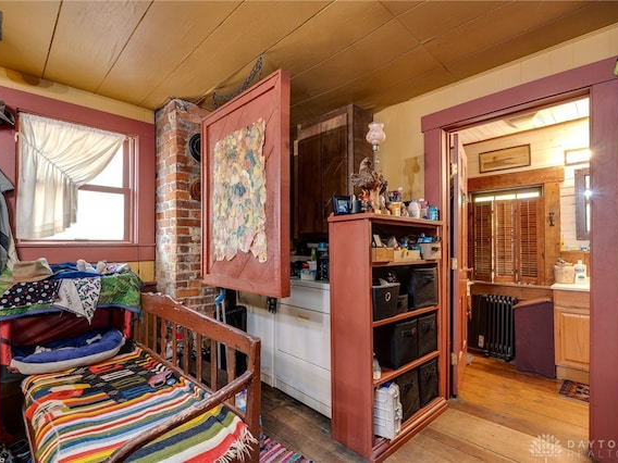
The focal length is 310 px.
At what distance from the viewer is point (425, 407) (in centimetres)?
224

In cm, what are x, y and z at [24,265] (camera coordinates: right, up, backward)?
(-180, -22, -192)

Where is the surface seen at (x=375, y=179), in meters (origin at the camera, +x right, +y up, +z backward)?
(0.43, 0.33, -2.00)

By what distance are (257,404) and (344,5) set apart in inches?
79.1

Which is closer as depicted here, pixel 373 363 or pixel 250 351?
pixel 250 351

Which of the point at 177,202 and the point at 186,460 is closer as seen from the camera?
the point at 186,460

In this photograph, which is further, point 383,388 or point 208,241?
point 208,241

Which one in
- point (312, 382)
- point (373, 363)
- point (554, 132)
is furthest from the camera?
point (554, 132)

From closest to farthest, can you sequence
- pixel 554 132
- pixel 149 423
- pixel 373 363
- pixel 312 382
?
pixel 149 423, pixel 373 363, pixel 312 382, pixel 554 132

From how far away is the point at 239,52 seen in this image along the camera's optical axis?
2.04 meters

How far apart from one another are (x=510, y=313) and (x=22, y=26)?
464 centimetres

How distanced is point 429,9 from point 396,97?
103 cm

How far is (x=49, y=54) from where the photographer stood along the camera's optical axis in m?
2.03

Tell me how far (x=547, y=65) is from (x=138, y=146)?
3.22 meters

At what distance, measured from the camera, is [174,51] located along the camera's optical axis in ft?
6.63

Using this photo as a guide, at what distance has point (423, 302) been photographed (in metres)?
2.25

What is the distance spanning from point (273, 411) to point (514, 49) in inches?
117

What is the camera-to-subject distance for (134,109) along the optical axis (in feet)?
9.25

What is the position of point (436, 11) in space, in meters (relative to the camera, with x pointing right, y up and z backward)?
(0.69, 1.19, -1.69)

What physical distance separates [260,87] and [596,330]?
2433 mm

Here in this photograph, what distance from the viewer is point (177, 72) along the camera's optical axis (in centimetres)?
227

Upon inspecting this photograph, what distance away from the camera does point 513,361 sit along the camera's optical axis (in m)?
3.36

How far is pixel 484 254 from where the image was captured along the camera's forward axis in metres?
3.72
